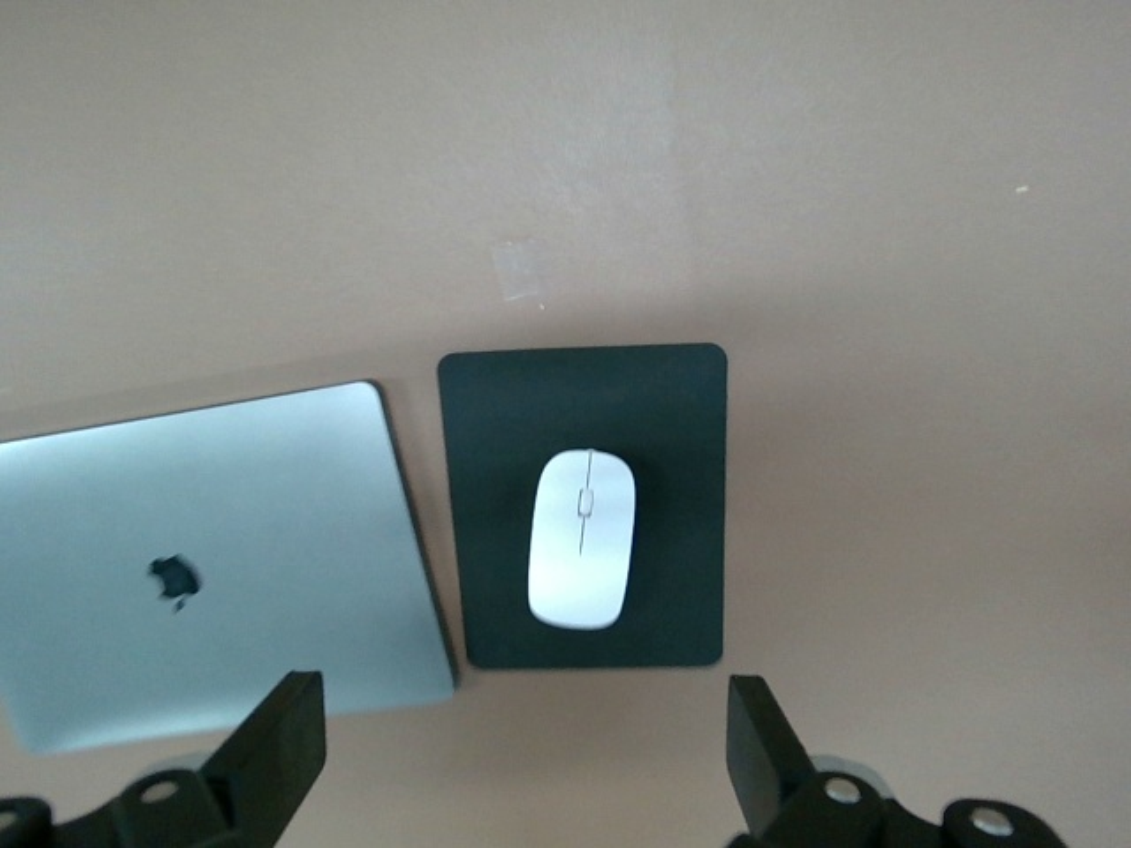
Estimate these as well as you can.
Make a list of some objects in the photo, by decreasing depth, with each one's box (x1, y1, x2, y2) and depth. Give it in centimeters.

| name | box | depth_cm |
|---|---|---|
| silver laptop | [0, 383, 454, 751] | 41.7 |
| white computer mouse | [528, 449, 636, 629] | 39.2 |
| black mouse pad | [438, 344, 726, 668] | 39.0 |

